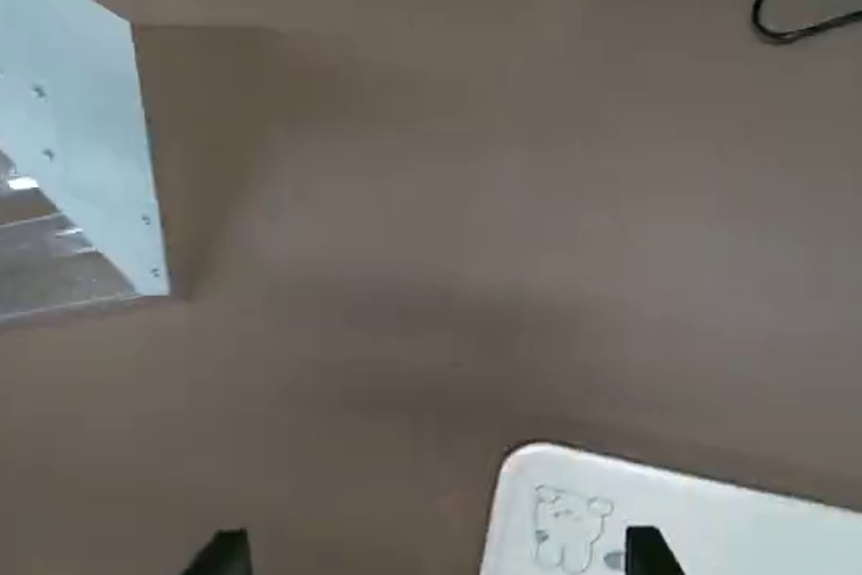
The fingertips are 13.2 inches off the tabletop.
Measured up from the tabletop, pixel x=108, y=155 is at 1.9 inches.
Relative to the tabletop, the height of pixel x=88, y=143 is 2.7 inches.
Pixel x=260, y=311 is 0.0 inches above the tabletop.
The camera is 19.1 inches above the tabletop.
